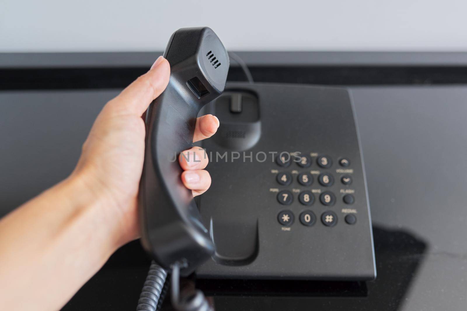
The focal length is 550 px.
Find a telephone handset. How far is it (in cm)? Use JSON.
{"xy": [172, 139], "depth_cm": 45.7}
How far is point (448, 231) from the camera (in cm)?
52.2
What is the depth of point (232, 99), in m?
0.544
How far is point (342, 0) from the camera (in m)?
0.614
